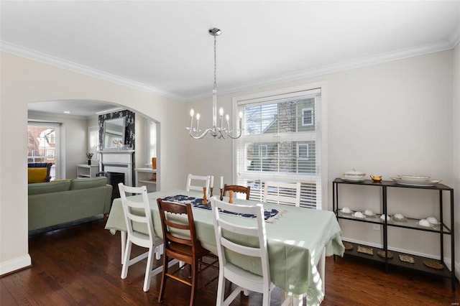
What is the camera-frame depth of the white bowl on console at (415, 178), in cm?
240.2
